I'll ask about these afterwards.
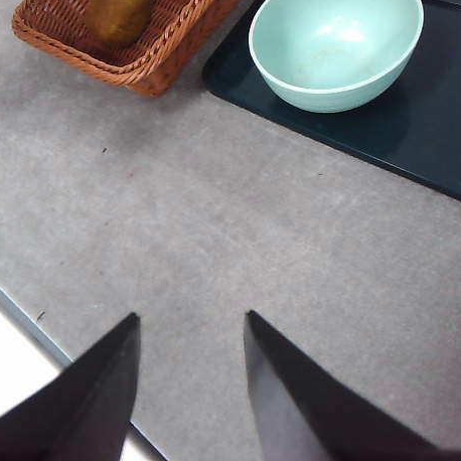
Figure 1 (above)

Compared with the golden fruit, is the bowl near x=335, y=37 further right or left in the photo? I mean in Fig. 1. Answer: right
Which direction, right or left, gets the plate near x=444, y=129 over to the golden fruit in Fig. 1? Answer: left
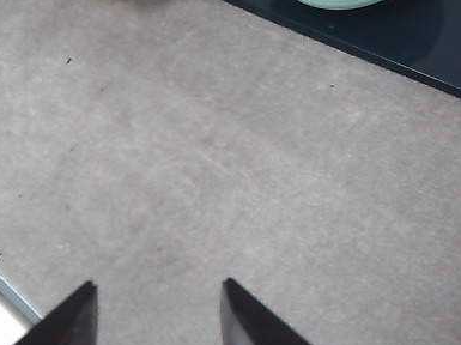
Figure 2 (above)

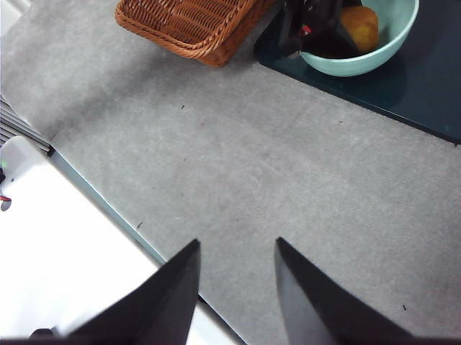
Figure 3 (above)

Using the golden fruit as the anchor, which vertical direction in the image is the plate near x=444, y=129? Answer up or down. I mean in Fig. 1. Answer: down
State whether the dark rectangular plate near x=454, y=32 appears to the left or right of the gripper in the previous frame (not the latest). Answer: right
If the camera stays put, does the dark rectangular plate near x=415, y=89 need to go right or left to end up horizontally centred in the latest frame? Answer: left
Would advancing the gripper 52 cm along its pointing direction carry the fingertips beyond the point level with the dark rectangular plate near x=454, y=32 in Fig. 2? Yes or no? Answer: yes
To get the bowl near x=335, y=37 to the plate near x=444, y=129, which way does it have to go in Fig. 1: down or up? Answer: down
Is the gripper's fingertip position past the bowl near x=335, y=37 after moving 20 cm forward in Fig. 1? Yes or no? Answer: no
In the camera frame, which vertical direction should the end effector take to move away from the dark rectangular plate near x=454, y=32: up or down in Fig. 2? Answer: down
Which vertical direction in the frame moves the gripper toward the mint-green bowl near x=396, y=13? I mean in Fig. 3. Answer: up
